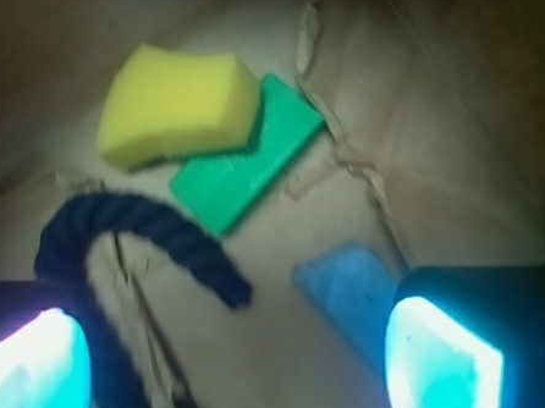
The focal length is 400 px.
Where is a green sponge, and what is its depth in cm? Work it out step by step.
Location: (218, 186)
Edge pixels: (193, 213), (298, 97)
Apparent size = √((298 - 193)² + (213 - 97)²) = 156 px
Physical size ≈ 5.9 cm
Distance = focal length · physical size / apparent size = 400 · 5.9 / 156 = 15.1 cm
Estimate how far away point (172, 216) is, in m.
0.16
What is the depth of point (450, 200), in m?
0.15
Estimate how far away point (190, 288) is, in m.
0.17
